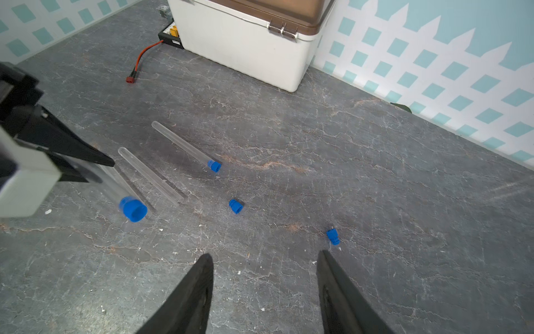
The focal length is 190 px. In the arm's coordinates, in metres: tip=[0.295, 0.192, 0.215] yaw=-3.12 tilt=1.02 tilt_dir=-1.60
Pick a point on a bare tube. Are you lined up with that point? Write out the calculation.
Bare tube: pixel (150, 173)
Where the gripper would land if it went straight down: (251, 279)
Gap right in the image ≈ -0.181 m
Gap up in the image ≈ 0.146 m
Image right, in the arm's axes = (cos(yaw), sin(yaw)) = (cos(-3.12), sin(-3.12)) = (-1.000, -0.022)
Image up, in the arm's axes = (-sin(yaw), cos(yaw)) = (0.022, -1.000)
Move = gap right × image right + gap up × image up = -0.181 × (-1.000, -0.022) + 0.146 × (0.022, -1.000) = (0.184, -0.142) m
New position = tip + move = (0.295, 0.192) + (0.184, -0.142) = (0.479, 0.050) m
Length of the move = √(0.184² + (-0.142)²) = 0.232 m
Lined up (within 0.02 m)? 0.232 ≥ 0.02, so no
